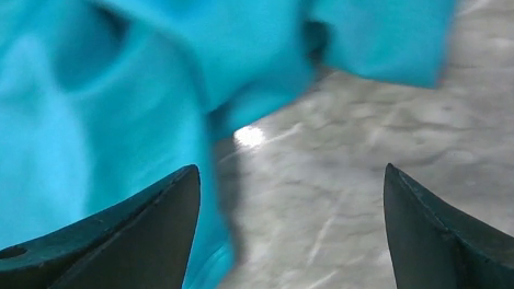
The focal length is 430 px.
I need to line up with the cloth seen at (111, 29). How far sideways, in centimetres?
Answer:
8.0 cm left.
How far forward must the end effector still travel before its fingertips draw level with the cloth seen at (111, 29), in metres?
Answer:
Approximately 0.071 m.
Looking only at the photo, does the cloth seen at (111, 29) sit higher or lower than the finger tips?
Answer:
Higher.
